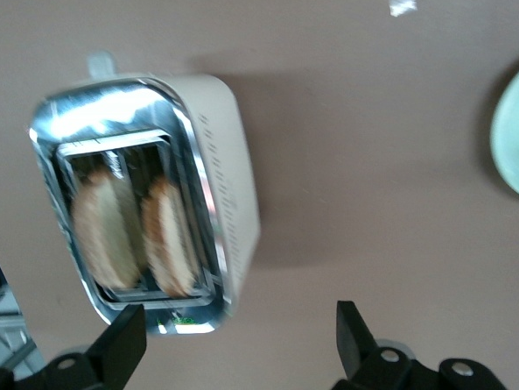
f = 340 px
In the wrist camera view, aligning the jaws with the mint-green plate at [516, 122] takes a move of 30.2 centimetres to the right and 11.3 centimetres up.
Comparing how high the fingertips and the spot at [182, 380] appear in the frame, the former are higher.
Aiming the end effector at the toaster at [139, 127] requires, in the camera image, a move up.
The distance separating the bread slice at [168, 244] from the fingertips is 13.7 centimetres.
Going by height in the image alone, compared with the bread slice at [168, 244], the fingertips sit lower.
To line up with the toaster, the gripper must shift left.
